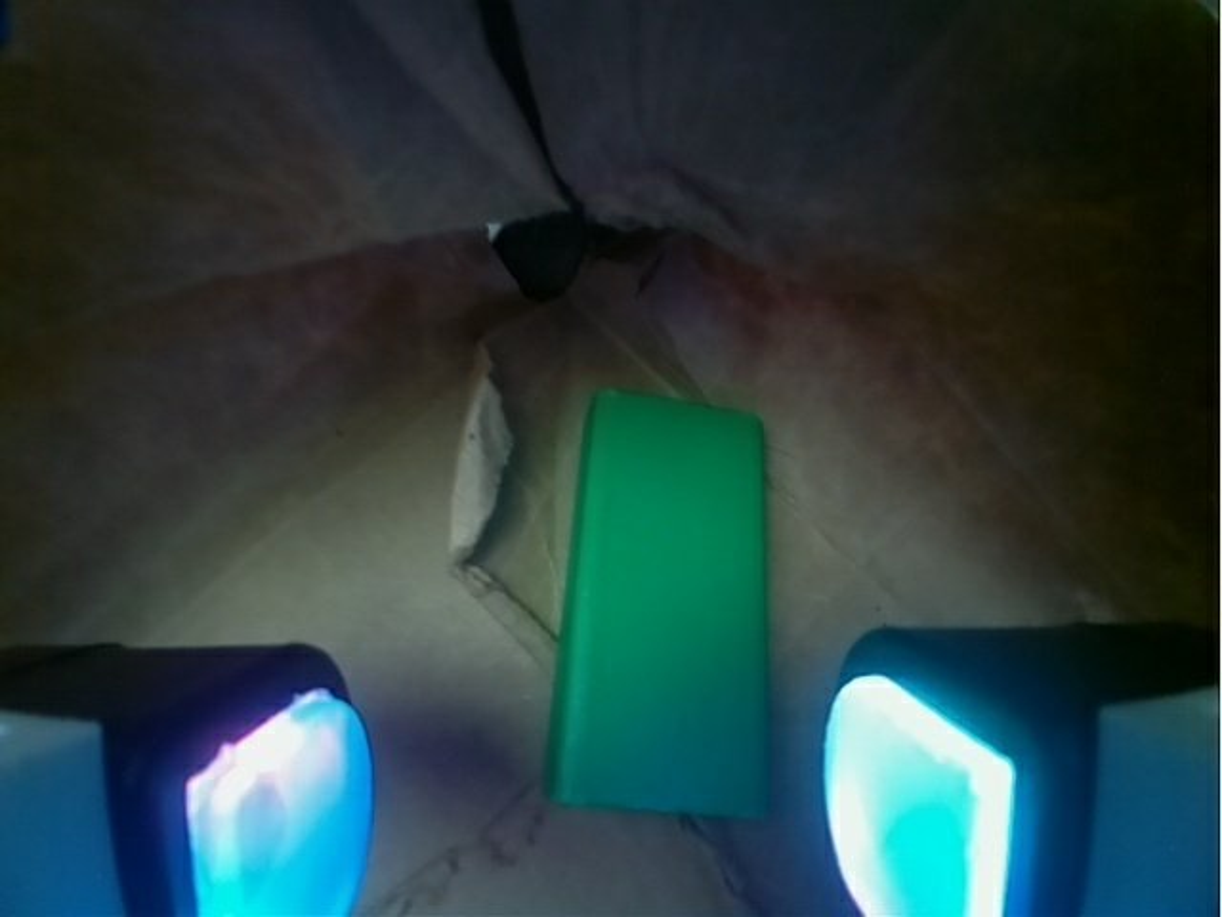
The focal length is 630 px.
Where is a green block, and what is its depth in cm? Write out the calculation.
Location: (659, 705)
Edges: (655, 809), (683, 401)
Apparent size = √((683 - 655)² + (809 - 401)²) = 409 px
Physical size ≈ 6.1 cm
Distance = focal length · physical size / apparent size = 630 · 6.1 / 409 = 9.4 cm
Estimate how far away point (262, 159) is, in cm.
6.8
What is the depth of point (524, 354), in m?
0.119
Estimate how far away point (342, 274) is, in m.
0.113
